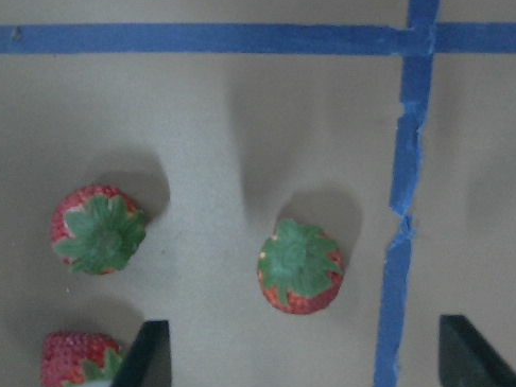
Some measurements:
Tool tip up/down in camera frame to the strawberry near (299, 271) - up
